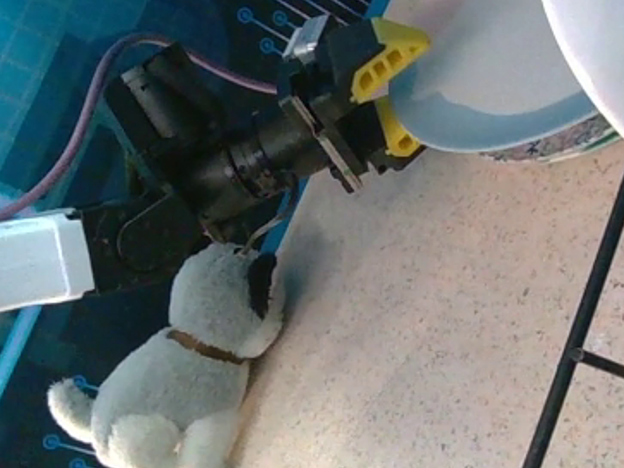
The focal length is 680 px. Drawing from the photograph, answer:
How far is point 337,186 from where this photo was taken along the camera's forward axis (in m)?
0.691

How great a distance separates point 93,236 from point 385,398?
22.7 centimetres

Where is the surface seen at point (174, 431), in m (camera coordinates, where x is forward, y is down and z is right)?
(0.614, 0.179, -0.125)

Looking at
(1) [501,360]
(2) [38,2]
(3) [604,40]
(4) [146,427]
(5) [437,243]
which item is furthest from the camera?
(2) [38,2]

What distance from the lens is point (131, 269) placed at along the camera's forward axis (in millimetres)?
442

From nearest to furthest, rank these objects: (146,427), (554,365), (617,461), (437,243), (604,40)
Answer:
1. (604,40)
2. (617,461)
3. (554,365)
4. (437,243)
5. (146,427)

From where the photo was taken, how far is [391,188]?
59.0 cm

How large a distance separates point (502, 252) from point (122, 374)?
0.383 m

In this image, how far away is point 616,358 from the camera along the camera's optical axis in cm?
32.7

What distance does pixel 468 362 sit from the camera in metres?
0.416

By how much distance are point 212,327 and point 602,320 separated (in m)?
0.367

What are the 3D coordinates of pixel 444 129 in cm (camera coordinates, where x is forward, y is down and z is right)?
(43.3, -6.7, 8.5)

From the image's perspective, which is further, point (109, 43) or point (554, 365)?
point (109, 43)

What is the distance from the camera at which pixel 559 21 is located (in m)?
0.202

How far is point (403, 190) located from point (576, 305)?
0.232 m

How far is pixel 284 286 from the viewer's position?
0.650 meters

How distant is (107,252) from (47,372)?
1.285 feet

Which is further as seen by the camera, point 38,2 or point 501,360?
point 38,2

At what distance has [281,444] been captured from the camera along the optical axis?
574 mm

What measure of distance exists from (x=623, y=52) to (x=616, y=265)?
0.180m

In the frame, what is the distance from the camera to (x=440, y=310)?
1.511 feet

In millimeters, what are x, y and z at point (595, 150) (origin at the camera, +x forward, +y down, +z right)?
(393, -49, 167)

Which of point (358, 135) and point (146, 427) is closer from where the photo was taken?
point (358, 135)
